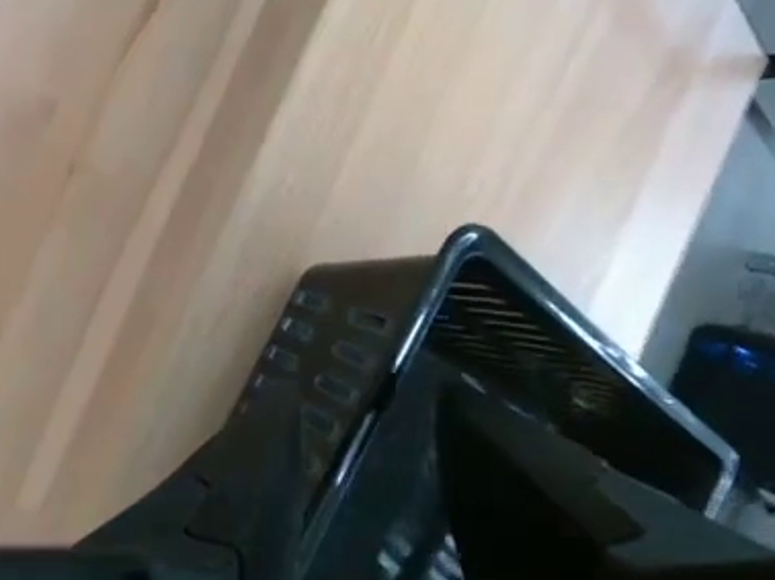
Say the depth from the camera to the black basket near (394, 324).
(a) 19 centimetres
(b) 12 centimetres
(b) 12 centimetres
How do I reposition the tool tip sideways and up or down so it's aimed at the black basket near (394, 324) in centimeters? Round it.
1 centimetre to the right / 1 centimetre up
